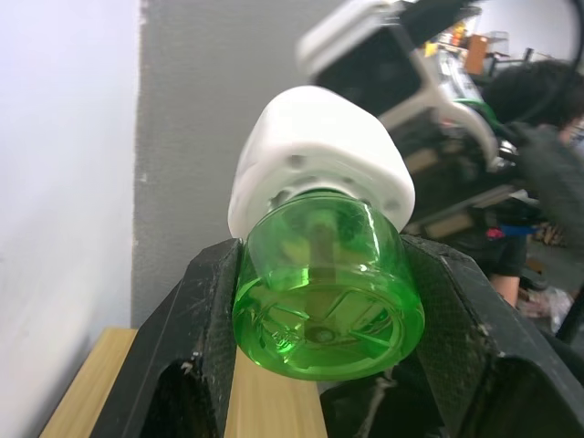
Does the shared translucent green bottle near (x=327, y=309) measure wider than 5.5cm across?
No.
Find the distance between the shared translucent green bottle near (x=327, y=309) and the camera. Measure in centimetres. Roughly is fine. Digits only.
8
